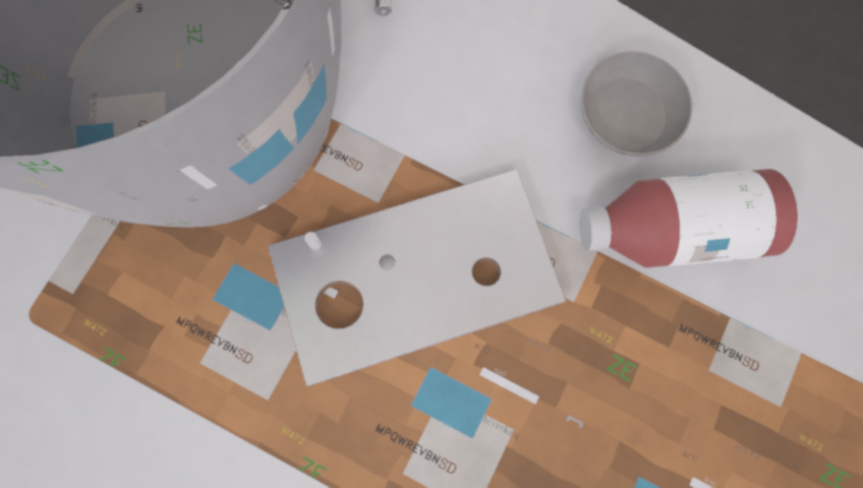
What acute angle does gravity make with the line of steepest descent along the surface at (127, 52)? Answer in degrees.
90°.
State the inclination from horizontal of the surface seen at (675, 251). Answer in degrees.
53°.
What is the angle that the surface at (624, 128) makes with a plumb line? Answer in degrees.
90°.
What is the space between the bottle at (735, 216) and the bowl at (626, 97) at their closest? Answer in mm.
21 mm.
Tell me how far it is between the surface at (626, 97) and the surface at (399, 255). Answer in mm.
217 mm.
